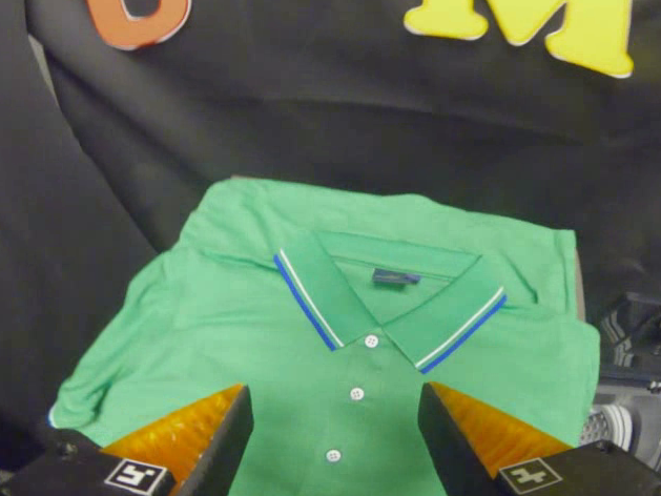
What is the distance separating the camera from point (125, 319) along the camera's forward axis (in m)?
0.223

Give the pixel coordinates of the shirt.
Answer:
(331, 372)

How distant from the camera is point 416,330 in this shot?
0.675 ft

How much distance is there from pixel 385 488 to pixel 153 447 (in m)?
0.132

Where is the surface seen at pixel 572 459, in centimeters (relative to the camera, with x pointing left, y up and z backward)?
(-6.8, -6.8, -5.7)

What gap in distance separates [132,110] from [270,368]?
2.906 feet

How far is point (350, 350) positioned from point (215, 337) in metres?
0.092

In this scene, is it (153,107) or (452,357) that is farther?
(153,107)

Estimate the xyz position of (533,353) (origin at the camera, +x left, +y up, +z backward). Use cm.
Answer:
(-13.8, -8.2, -19.0)

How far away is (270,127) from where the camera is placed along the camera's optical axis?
704 millimetres

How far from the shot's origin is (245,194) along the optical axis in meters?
0.323

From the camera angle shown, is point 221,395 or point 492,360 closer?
point 221,395

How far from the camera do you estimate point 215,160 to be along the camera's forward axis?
2.718 feet

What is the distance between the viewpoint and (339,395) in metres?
0.183

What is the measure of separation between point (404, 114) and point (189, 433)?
0.654 metres

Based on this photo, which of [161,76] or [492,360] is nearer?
[492,360]

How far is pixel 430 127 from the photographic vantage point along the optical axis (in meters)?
0.608

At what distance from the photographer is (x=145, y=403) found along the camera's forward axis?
0.590 ft
